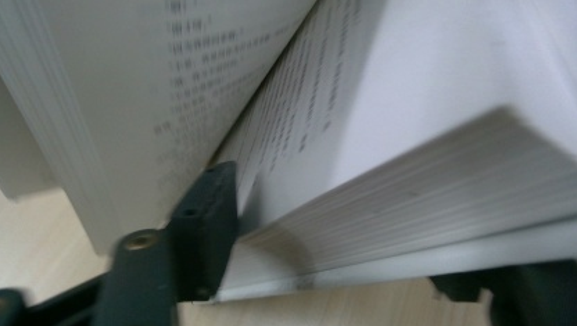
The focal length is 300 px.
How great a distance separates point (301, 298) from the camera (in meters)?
0.179

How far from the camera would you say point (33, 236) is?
28.5 cm

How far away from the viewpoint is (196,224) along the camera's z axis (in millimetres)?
71

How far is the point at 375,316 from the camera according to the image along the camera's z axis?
162mm

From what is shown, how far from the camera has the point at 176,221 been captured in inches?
2.77

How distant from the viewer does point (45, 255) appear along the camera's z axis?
26.6cm

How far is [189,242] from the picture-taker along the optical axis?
0.071m

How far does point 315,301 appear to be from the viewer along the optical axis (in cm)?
17.6

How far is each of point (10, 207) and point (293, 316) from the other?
1.113 feet

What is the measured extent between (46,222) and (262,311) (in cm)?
24.6

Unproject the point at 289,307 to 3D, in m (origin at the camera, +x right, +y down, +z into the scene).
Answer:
(0.000, 0.086, 0.178)

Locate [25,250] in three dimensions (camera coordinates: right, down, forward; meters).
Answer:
(-0.245, 0.081, 0.278)

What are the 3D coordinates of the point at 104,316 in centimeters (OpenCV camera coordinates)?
(-3.0, 2.5, 4.8)

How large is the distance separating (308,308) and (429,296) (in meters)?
0.067

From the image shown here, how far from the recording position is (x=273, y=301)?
0.183 meters
